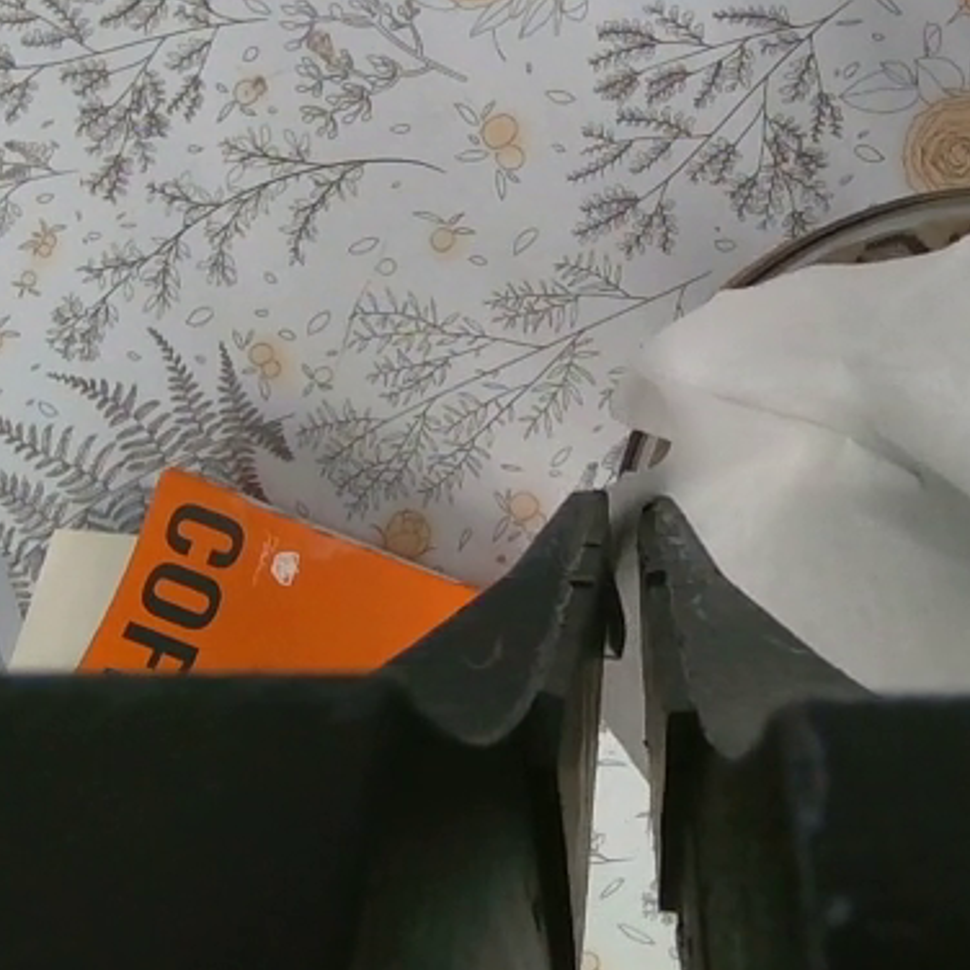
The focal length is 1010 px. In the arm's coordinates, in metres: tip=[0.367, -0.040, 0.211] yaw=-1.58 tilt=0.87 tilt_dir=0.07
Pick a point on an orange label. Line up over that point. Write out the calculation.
Orange label: at (236, 586)
Where the gripper would land: (684, 445)
Gap right in the image ≈ -0.135 m
Gap up in the image ≈ -0.043 m
Image right, in the arm's axes = (cos(yaw), sin(yaw)) = (cos(-1.58), sin(-1.58)) = (-0.009, -1.000)
Image up, in the arm's axes = (-sin(yaw), cos(yaw)) = (1.000, -0.009)
Move = gap right × image right + gap up × image up = -0.135 × (-0.009, -1.000) + (-0.043) × (1.000, -0.009) = (-0.042, 0.135) m
Target = tip + move = (0.367, -0.040) + (-0.042, 0.135) = (0.325, 0.095) m
Length of the move = √((-0.042)² + 0.135²) = 0.141 m
Already lined up (within 0.02 m)? 0.141 ≥ 0.02, so no
